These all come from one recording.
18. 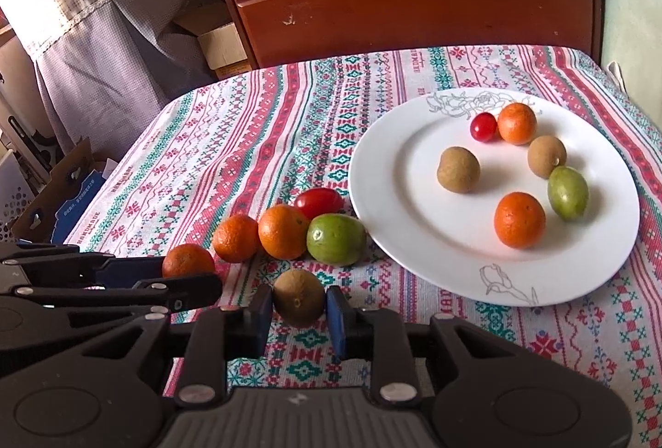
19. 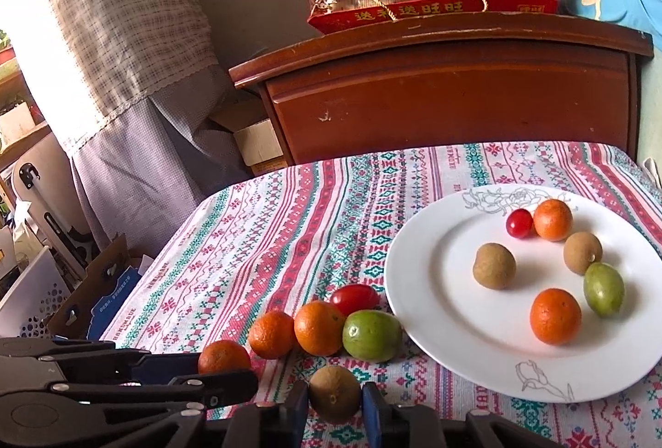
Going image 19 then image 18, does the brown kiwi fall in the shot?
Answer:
no
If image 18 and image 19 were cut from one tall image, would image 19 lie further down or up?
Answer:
up
